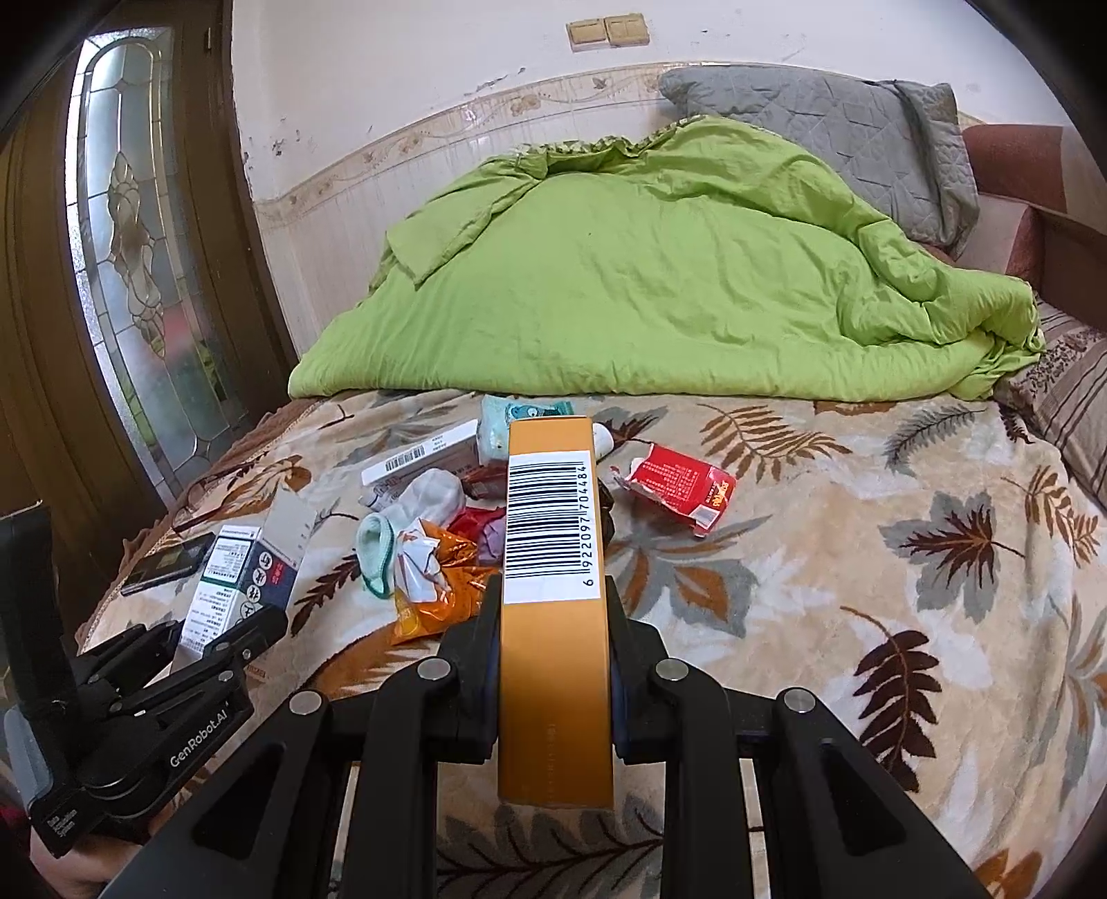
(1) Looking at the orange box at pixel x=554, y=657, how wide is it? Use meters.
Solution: The real-world width of the orange box at pixel x=554, y=657 is close to 0.023m.
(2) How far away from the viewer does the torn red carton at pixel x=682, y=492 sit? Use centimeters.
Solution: The distance between the lens and the torn red carton at pixel x=682, y=492 is 31.5cm.
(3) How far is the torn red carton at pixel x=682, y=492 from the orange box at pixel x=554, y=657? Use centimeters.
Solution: The segment joining the torn red carton at pixel x=682, y=492 and the orange box at pixel x=554, y=657 has a length of 25.4cm.
